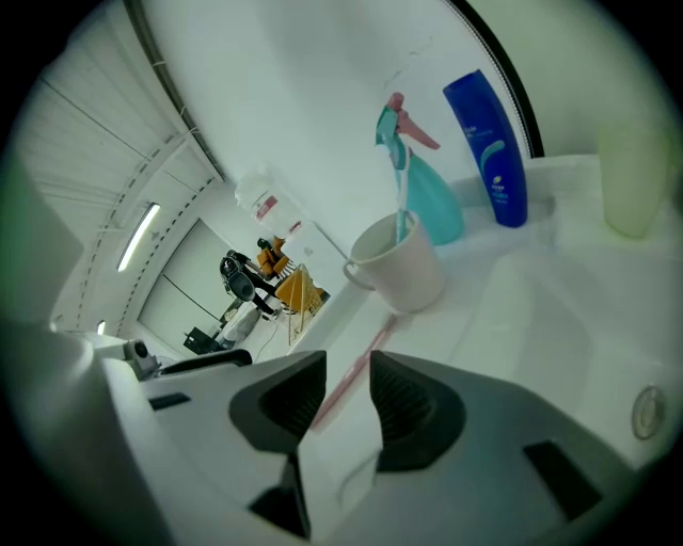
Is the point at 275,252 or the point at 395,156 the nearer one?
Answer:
The point at 395,156
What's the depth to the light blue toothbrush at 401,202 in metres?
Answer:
0.164 meters
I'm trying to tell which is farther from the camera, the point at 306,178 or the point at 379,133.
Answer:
The point at 306,178
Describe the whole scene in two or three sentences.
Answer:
A gripper with two black fingertips reaches toward a white sink area, where a pink stick-like item lies near a white mug holding a toothbrush. A teal spray bottle, a blue bottle and a pale yellowish-green cup-like object stand behind. In the background is a large room with ceiling lights and some black and orange equipment.
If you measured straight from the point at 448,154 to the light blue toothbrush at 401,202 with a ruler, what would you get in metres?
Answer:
0.166 meters
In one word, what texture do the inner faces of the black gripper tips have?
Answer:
Ridged
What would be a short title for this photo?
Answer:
Gripper at a bathroom-style sink
